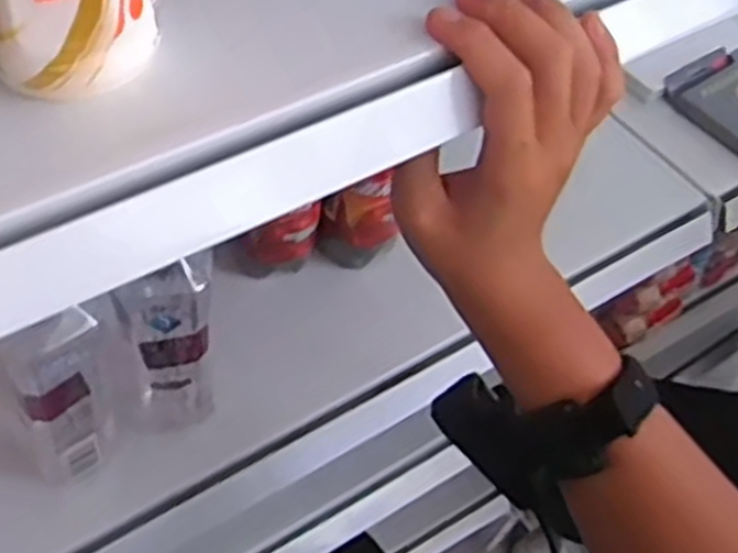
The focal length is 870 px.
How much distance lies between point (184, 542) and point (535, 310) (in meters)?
0.342

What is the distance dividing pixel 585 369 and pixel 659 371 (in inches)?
49.40

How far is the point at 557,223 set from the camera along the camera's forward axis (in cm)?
83.6

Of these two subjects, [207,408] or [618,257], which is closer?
[207,408]

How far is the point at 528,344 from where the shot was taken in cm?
42.7

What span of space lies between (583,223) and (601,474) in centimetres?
42.3

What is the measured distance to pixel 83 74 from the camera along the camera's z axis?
287 mm

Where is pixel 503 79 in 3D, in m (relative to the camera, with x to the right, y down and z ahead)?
(0.052, -0.078, 0.346)

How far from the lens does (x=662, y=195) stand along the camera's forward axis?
77.3 cm

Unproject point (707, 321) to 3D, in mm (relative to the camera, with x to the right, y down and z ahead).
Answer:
(547, 68, 1521)

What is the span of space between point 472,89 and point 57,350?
235mm

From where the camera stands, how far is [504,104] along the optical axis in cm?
34.9

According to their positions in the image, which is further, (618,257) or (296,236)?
(618,257)

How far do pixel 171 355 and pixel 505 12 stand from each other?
0.263 m

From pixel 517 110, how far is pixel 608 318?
646 millimetres

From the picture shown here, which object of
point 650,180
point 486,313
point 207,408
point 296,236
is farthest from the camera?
point 650,180

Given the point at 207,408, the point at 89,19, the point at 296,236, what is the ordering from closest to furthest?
the point at 89,19 < the point at 207,408 < the point at 296,236

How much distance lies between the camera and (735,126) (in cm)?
78.3

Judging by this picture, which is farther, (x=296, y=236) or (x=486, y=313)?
(x=296, y=236)

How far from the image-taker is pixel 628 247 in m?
0.806

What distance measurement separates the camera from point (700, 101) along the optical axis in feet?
2.567

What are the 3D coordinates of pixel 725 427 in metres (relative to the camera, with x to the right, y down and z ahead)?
(0.352, 0.147, 0.946)

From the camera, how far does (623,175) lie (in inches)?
31.11
